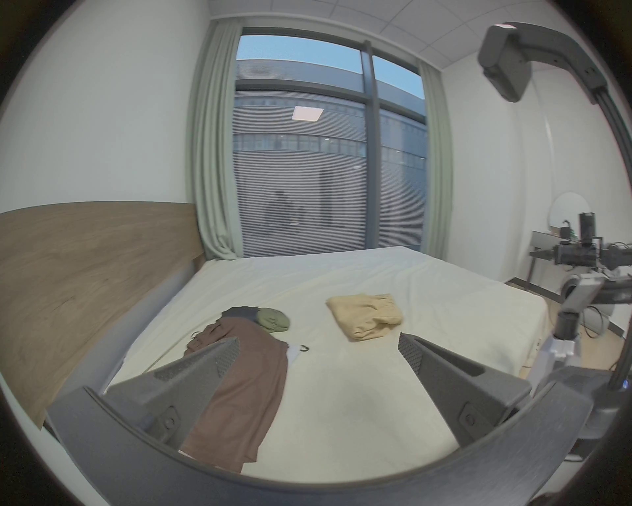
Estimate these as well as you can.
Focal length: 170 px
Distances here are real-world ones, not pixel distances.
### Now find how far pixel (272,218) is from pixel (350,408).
Approximately 57.6in

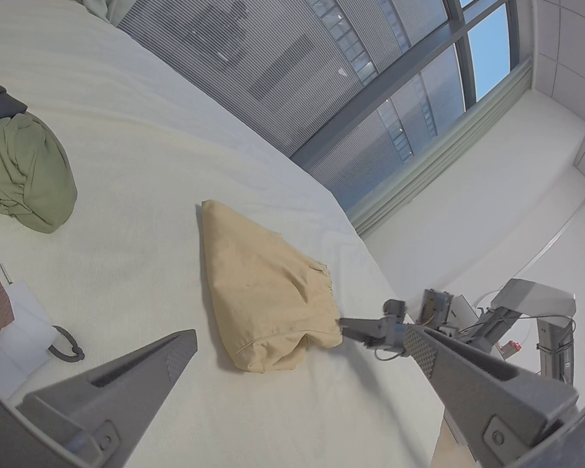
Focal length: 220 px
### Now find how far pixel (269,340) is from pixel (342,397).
Approximately 8.0in

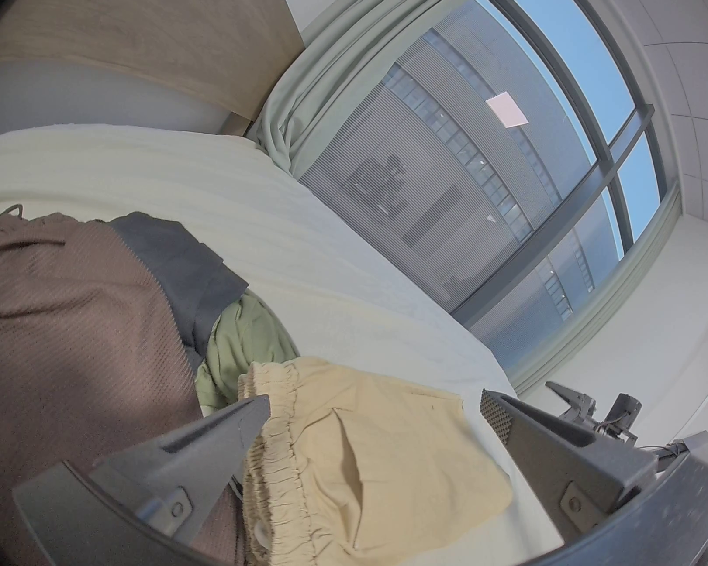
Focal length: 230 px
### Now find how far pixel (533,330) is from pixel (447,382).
Approximately 60.0in

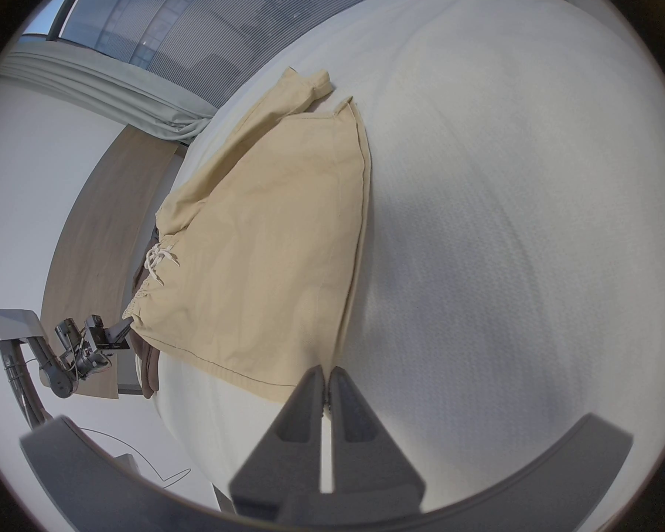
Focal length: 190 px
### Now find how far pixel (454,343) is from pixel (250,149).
Approximately 9.7in

